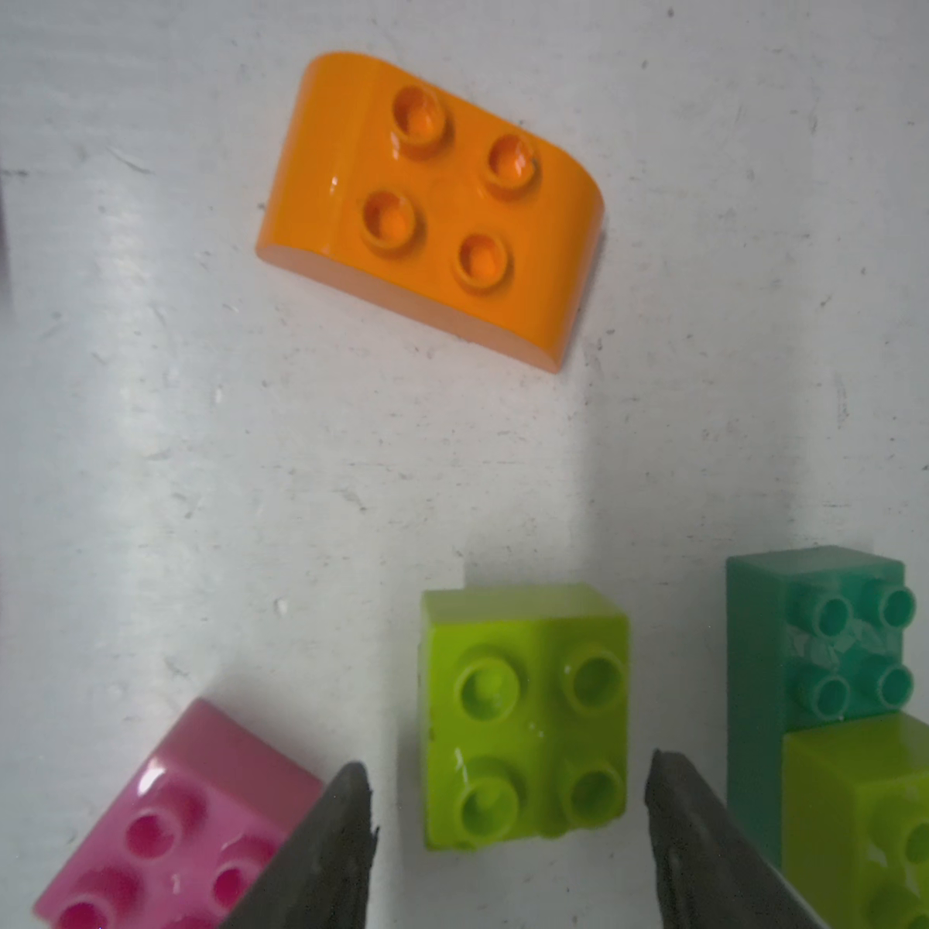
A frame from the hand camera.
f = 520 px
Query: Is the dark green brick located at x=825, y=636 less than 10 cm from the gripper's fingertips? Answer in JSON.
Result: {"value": true}
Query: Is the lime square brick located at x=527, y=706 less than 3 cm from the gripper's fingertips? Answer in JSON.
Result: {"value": true}
